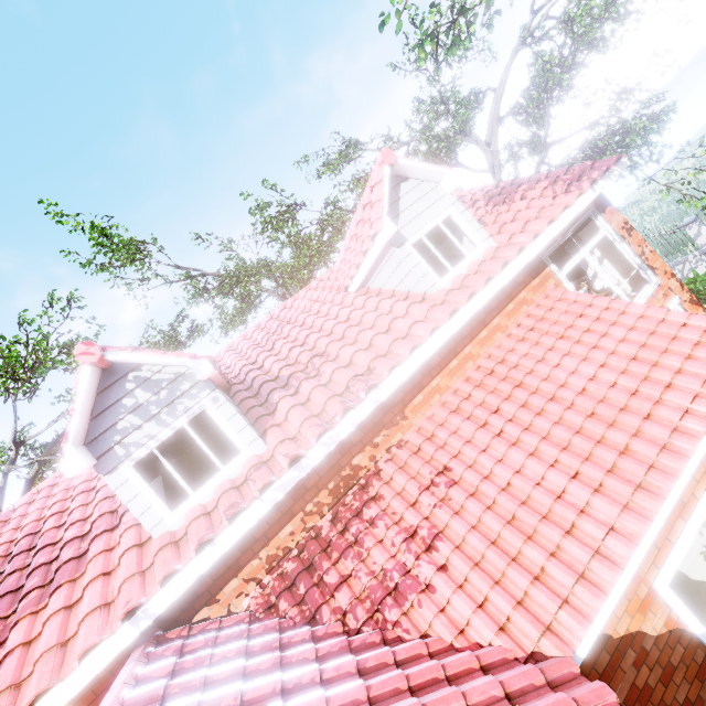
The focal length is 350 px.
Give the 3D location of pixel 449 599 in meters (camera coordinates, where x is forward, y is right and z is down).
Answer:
(4.16, 1.14, 2.91)

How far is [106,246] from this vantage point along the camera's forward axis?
15664mm

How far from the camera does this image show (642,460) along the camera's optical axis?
450cm

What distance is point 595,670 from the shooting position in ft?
12.5

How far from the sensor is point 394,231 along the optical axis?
645cm

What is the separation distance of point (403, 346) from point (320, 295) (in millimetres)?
4655

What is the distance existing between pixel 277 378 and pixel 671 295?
30.1 ft

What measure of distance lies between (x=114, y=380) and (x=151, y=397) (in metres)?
0.58

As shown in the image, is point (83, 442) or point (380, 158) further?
point (380, 158)

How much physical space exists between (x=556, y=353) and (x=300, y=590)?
5.49m

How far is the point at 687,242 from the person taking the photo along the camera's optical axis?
1836 cm

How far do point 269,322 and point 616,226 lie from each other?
8993 mm

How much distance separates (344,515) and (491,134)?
17.9 meters

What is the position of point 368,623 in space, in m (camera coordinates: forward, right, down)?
(4.26, 0.19, 3.27)

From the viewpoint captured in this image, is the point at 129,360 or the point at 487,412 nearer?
the point at 129,360

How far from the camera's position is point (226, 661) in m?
3.97

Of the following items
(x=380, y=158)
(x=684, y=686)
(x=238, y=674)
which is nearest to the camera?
(x=238, y=674)

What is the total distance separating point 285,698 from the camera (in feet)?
11.0

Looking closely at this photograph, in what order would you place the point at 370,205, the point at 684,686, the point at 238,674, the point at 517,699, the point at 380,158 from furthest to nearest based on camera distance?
the point at 370,205, the point at 380,158, the point at 684,686, the point at 238,674, the point at 517,699

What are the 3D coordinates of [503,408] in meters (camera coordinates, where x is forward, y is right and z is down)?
(5.73, 2.45, 0.90)

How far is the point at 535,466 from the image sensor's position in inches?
192

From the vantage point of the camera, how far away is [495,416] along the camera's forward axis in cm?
567
